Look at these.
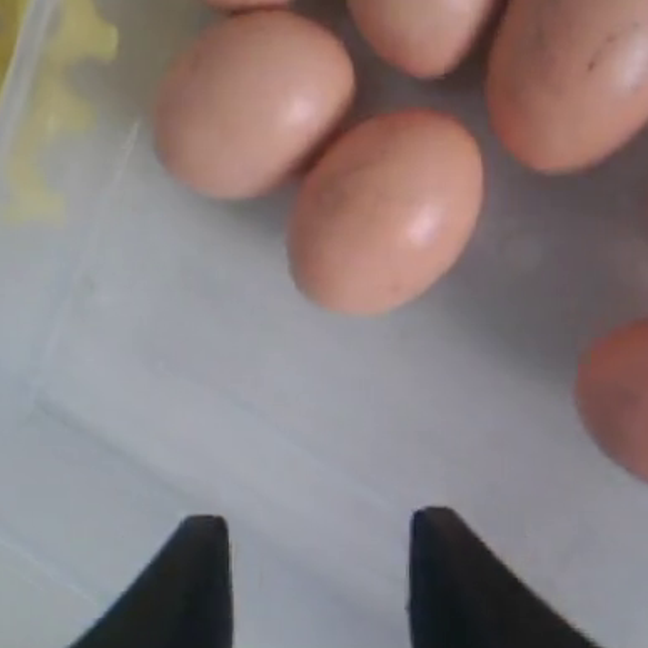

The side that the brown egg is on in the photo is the right.
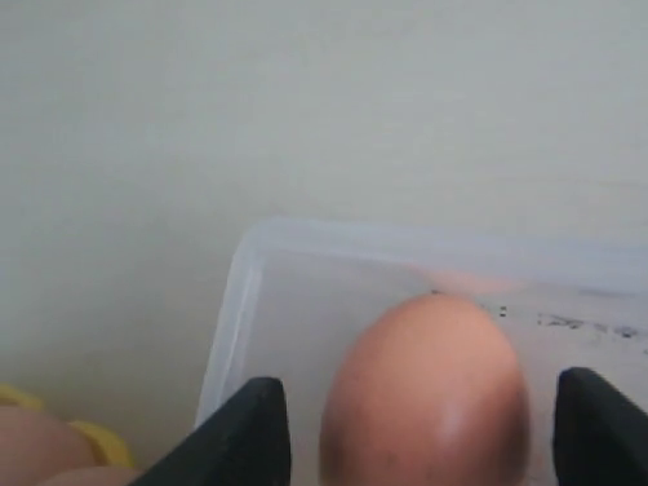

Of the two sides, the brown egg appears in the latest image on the right.
